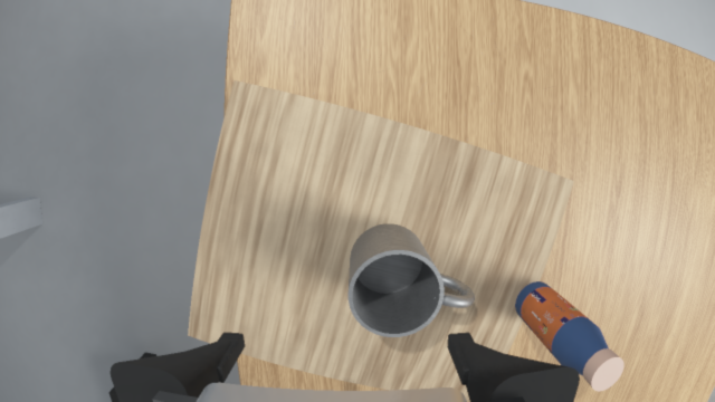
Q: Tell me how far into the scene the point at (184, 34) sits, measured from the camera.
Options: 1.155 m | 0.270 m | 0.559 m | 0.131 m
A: 1.155 m
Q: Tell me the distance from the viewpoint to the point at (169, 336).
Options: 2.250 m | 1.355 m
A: 1.355 m
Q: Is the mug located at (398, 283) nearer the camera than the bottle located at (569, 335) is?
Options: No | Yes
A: No
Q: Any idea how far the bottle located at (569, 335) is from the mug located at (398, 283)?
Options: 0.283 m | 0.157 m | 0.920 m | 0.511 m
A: 0.157 m
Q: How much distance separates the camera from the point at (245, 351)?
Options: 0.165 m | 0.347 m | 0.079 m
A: 0.347 m
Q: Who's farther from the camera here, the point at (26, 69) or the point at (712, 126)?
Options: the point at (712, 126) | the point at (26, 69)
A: the point at (26, 69)
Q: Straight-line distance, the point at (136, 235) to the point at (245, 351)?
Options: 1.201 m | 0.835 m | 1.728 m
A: 1.201 m
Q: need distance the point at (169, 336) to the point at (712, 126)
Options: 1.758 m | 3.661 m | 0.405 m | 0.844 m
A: 1.758 m
